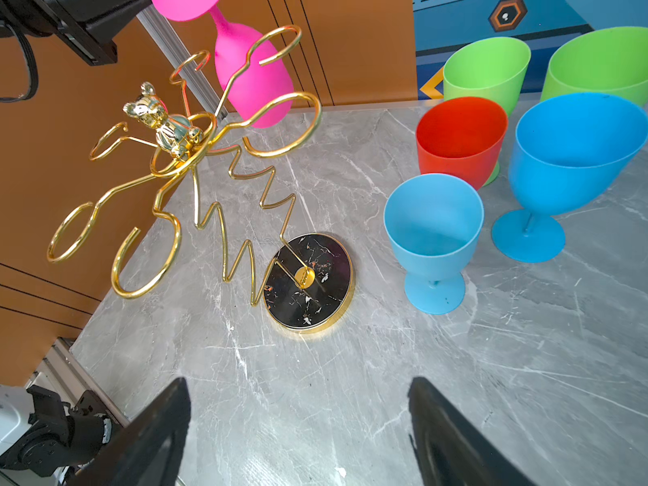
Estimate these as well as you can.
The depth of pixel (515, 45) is 0.322 m.
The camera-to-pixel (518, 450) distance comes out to 0.294 m.
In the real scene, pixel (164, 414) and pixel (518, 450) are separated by 0.353 m, point to point.
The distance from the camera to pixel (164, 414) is 0.075 m.
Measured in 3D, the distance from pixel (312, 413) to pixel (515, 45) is 0.477 m.
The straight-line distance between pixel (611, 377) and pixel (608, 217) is 0.178 m.
